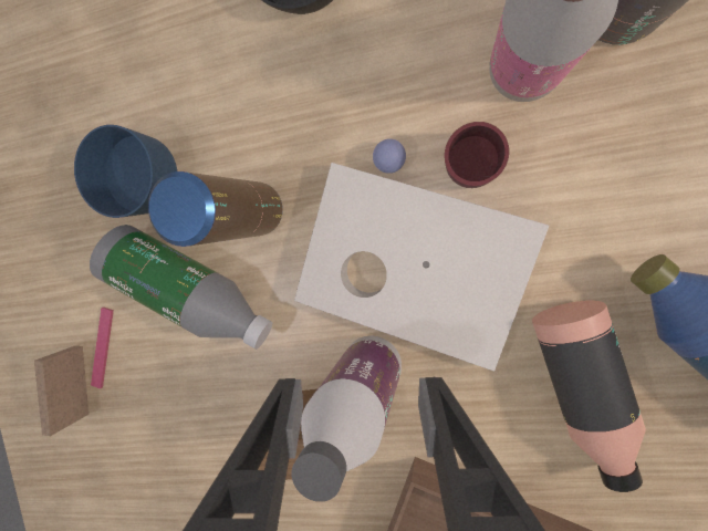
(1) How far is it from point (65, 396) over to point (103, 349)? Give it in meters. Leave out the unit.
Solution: 0.063
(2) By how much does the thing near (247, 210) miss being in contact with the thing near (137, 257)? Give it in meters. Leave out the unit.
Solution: 0.044
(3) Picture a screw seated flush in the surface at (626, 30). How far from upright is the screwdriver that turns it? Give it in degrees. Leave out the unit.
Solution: 90
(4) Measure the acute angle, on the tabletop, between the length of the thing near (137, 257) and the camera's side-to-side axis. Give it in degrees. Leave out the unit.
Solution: 26
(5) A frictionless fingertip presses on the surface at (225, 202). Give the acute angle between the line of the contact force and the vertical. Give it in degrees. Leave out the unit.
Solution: 90
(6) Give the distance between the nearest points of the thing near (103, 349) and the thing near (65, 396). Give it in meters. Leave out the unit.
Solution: 0.009
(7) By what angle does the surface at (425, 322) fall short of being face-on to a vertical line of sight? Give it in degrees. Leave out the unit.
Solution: 0
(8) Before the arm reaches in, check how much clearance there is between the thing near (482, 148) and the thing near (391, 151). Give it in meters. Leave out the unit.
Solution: 0.034
